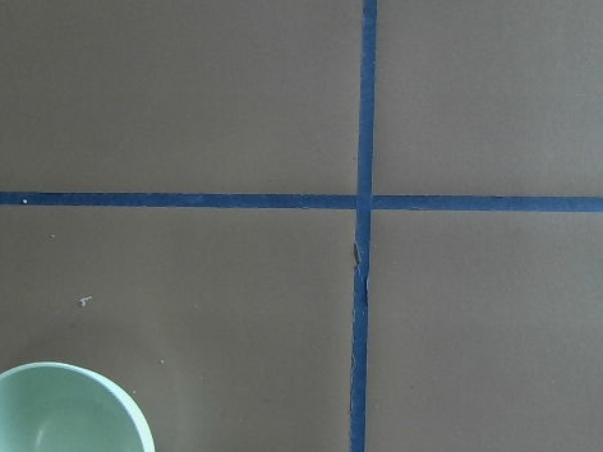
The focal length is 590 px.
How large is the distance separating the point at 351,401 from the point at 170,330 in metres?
0.137

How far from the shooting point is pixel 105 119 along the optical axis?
44.4cm

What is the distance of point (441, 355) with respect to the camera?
391 mm

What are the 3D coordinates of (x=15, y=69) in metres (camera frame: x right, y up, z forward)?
(-0.220, 0.120, 0.459)

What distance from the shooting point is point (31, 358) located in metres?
0.426

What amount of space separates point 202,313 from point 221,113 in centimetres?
14.6

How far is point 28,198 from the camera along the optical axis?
17.46 inches

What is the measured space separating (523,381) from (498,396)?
0.061ft

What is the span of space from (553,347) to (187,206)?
268 millimetres

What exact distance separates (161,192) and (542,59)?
0.927 ft

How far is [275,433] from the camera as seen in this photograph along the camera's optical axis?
397 millimetres

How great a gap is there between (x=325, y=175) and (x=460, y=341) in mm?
146

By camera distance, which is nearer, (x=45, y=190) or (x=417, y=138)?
(x=417, y=138)

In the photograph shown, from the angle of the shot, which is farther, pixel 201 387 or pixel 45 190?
pixel 45 190

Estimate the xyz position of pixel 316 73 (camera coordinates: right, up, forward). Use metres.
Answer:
(0.011, 0.109, 0.429)

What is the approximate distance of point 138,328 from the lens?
1.376ft

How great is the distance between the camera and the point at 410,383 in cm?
39.1

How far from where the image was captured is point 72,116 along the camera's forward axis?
0.448 metres

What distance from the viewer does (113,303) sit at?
1.392ft

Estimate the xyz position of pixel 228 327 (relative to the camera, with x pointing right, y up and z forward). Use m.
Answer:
(-0.052, -0.071, 0.411)

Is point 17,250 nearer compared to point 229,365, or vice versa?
point 229,365
